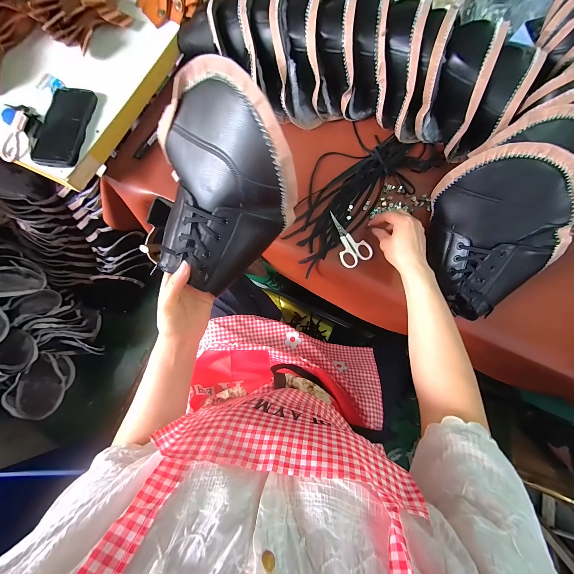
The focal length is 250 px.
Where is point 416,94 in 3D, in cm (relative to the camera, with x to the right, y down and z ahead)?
(24.1, -35.9, 47.2)

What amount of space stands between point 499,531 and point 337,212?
0.46m

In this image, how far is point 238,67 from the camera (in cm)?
23.1

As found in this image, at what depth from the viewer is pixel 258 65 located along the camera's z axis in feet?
1.58

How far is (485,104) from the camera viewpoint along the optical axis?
1.458 feet

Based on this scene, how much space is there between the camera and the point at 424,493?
0.826 feet

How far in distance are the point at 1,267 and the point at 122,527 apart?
114.6cm

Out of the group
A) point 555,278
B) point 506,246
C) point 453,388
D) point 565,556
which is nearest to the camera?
point 453,388

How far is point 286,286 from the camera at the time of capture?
1.19m

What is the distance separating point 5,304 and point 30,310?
0.07 m

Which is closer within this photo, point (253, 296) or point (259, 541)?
point (259, 541)

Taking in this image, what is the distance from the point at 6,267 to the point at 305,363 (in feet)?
3.53

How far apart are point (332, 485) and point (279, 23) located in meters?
0.67

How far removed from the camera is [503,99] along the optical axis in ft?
1.43

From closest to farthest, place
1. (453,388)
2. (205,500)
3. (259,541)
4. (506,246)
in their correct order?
(259,541) → (205,500) → (453,388) → (506,246)

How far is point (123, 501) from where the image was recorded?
202 mm

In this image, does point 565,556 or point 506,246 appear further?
point 565,556

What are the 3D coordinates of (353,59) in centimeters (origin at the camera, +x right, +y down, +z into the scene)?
(11.9, -40.7, 45.3)

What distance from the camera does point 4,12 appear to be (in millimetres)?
515

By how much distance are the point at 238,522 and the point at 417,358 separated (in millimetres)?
304

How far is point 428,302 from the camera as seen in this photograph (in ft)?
1.23

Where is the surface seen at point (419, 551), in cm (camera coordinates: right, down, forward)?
(9.4, 18.7, 17.9)

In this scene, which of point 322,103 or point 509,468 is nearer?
point 509,468
